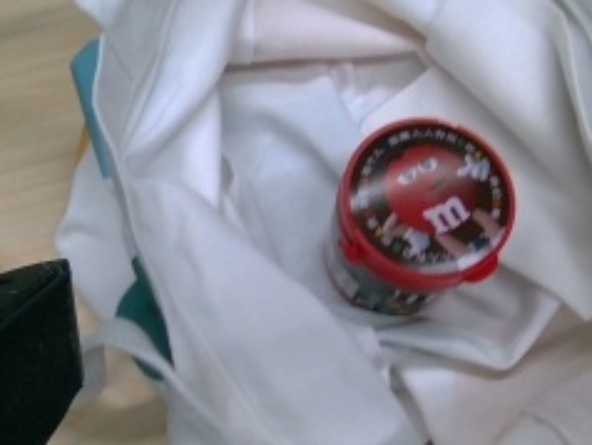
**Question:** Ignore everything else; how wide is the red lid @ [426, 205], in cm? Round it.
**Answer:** Approximately 6 cm.

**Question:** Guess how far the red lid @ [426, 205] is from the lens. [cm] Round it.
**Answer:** Approximately 19 cm.

